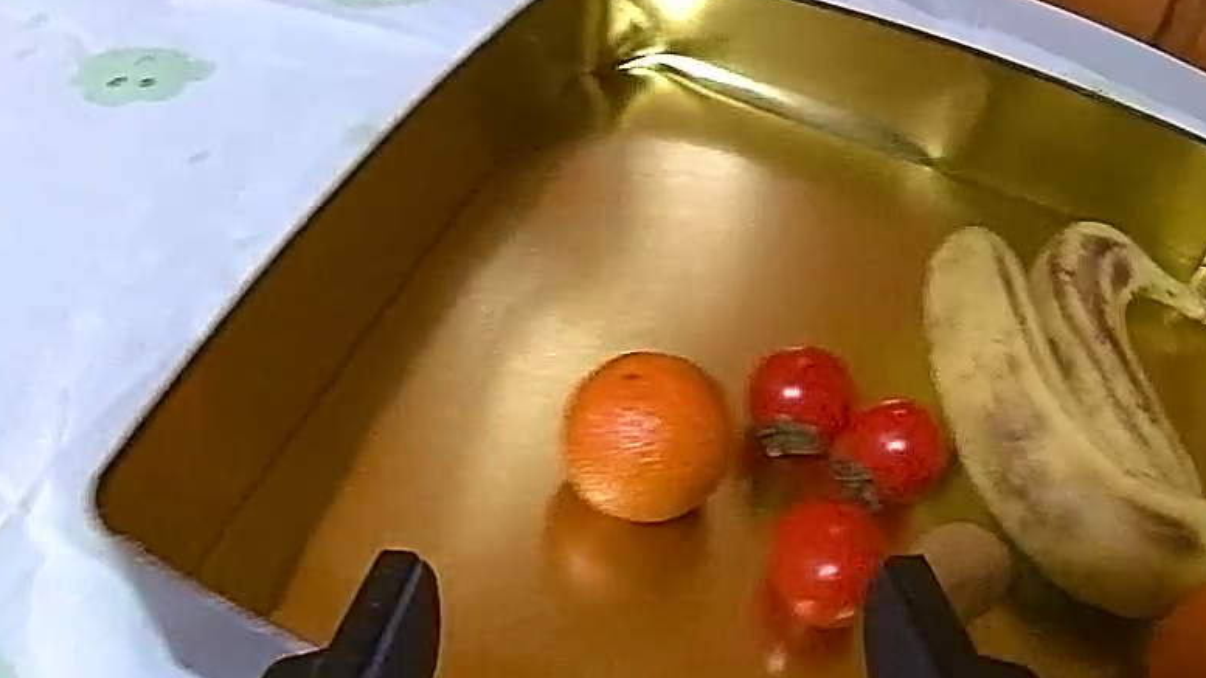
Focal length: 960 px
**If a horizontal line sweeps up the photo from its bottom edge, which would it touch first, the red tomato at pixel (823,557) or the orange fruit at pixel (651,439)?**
The red tomato

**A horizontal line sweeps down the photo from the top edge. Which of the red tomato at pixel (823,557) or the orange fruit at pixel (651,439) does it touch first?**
The orange fruit

